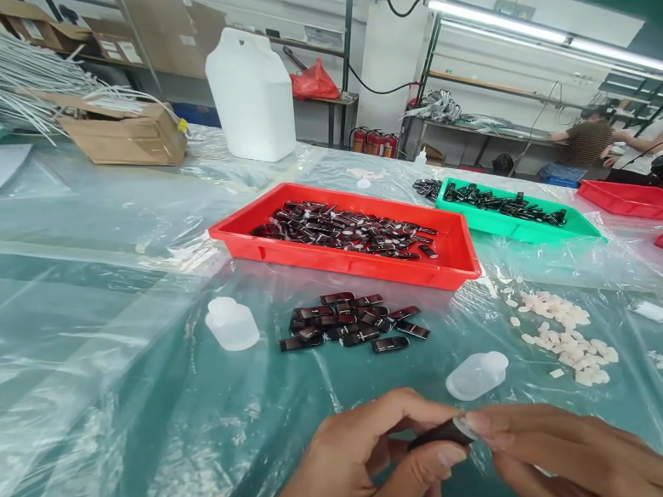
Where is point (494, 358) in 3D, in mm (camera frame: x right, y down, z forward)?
(136, 125, 191)

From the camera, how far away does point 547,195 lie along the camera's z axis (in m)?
0.795

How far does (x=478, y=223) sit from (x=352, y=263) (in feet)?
1.033

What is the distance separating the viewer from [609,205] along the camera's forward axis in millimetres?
703

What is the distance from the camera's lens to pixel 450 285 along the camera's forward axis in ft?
1.162

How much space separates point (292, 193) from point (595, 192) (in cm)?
100.8

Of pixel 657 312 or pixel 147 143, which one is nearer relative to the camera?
pixel 657 312

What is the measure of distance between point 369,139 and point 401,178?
2377 mm

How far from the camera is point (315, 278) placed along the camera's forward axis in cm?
39.2

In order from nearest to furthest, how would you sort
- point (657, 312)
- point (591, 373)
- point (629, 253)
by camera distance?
point (591, 373) < point (657, 312) < point (629, 253)

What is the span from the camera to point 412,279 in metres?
0.363

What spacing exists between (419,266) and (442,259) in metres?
0.112

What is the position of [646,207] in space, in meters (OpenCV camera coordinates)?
(1.010, -0.189, 0.646)

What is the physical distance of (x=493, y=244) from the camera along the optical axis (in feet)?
1.589

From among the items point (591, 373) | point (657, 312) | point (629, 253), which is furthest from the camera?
point (629, 253)

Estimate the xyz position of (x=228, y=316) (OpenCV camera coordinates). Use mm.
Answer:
(-86, 79, 256)

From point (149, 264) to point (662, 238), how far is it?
111.5 cm

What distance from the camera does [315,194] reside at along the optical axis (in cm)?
56.5

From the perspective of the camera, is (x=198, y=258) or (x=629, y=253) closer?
(x=198, y=258)

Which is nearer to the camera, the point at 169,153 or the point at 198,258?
the point at 198,258

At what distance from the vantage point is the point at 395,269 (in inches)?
14.30

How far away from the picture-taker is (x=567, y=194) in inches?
32.59

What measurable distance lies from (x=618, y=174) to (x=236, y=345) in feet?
7.297
